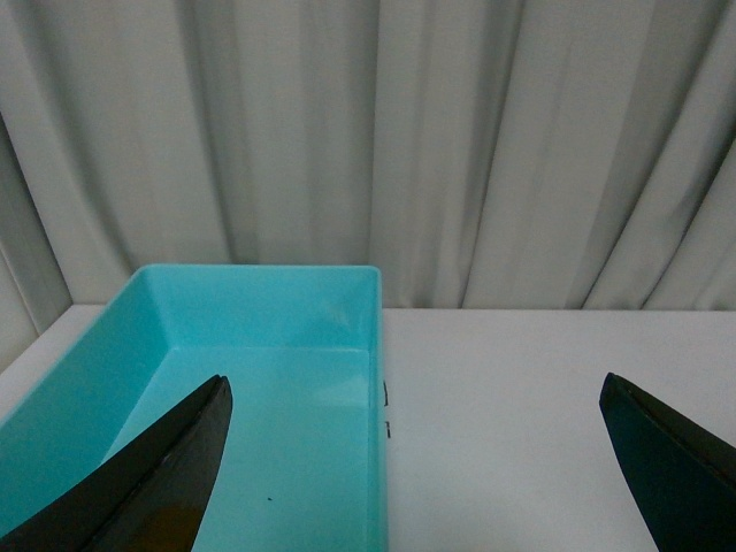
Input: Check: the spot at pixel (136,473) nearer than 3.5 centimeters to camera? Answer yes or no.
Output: no
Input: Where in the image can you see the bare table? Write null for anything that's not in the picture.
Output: (518,391)
